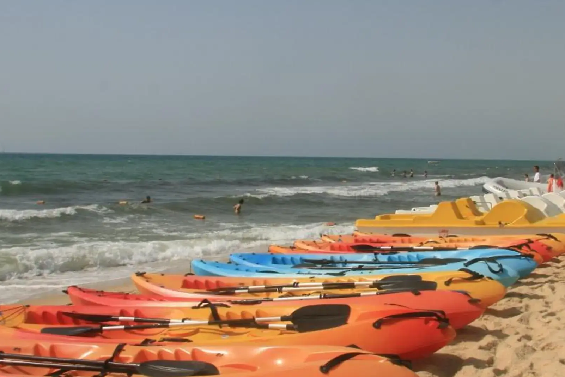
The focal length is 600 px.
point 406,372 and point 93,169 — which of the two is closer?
point 406,372

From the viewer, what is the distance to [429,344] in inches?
170

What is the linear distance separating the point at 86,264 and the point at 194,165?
5279 centimetres

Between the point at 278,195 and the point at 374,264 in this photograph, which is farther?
the point at 278,195

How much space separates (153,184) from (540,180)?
19499mm

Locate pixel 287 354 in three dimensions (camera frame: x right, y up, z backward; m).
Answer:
(0.04, -1.04, -3.78)

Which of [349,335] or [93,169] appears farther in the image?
[93,169]

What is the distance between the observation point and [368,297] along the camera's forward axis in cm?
497

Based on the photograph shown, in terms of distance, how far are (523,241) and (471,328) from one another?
344cm

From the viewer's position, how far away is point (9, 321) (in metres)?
5.52

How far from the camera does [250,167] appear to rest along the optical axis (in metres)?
58.5

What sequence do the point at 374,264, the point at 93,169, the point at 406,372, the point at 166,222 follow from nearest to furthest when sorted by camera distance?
1. the point at 406,372
2. the point at 374,264
3. the point at 166,222
4. the point at 93,169

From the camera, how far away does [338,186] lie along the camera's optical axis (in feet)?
114

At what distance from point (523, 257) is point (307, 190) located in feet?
80.2

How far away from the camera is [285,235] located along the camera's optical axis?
45.9ft

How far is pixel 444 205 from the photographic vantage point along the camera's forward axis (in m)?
10.7

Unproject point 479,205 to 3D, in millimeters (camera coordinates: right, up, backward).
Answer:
(4626, -414, -13647)

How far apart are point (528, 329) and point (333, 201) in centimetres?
1973

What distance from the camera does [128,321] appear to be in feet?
17.4

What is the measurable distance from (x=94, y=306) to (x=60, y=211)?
13.9m

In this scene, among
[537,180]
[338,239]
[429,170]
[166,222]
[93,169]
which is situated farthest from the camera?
[429,170]

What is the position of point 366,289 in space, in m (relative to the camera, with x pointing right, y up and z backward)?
(0.83, -0.99, -5.82)

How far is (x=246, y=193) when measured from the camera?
27735 millimetres
